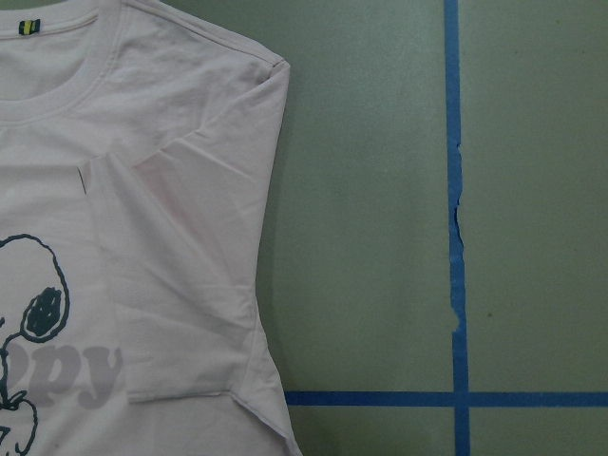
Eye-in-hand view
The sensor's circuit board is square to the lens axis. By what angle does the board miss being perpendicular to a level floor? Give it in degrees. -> 84
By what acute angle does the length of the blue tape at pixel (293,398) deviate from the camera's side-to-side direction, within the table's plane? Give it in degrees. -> 1
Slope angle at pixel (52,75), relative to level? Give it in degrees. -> 1
